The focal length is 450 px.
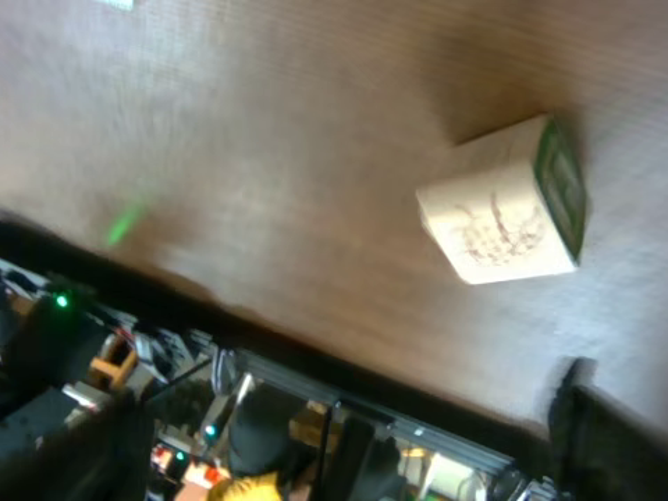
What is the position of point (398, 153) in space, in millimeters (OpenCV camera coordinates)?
(21, -32, 149)

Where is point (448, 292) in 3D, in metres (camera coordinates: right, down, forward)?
(0.051, 0.019, 0.203)

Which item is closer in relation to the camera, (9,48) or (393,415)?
(9,48)

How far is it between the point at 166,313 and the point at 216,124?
0.717 ft

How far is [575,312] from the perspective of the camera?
180 mm

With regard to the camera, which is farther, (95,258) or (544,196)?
(95,258)

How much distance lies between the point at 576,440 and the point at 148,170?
0.20 metres

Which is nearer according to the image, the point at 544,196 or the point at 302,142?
the point at 544,196

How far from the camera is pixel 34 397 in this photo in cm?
30.7

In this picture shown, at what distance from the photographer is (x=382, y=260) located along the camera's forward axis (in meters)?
0.20

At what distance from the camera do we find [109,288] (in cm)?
35.2

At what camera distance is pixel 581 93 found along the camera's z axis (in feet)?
0.36

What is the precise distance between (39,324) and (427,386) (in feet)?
0.94

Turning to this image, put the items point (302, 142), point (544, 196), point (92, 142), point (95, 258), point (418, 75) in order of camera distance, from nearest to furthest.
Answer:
1. point (544, 196)
2. point (418, 75)
3. point (302, 142)
4. point (92, 142)
5. point (95, 258)

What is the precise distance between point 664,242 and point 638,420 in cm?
14.1

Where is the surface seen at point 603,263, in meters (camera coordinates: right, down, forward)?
(0.091, 0.004, 0.153)

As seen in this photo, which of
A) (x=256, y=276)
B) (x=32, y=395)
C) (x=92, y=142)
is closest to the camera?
(x=92, y=142)

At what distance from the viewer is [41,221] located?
0.34 meters

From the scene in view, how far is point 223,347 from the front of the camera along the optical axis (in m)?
0.34

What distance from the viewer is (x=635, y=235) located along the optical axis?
5.45 inches

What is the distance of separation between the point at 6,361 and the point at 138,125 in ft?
0.78

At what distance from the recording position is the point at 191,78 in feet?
0.52

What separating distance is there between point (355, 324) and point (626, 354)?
0.443 ft
